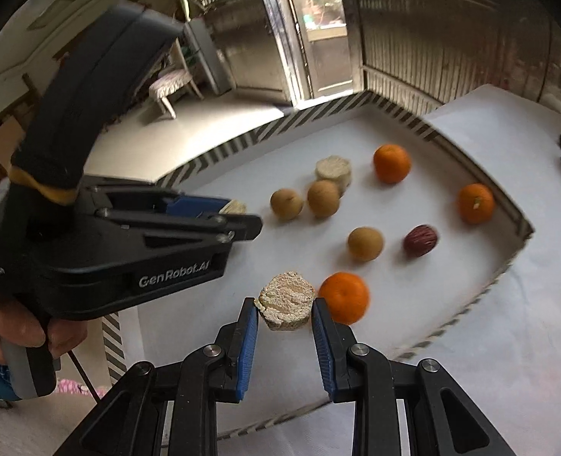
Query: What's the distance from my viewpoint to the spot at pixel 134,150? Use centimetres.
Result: 218.8cm
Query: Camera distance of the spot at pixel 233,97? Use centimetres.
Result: 218.2cm
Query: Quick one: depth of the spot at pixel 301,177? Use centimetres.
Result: 20.9cm
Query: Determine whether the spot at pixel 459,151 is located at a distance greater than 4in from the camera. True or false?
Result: True
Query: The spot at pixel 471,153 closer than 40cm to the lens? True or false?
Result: True
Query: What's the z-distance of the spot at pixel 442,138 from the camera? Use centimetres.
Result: 16.4cm
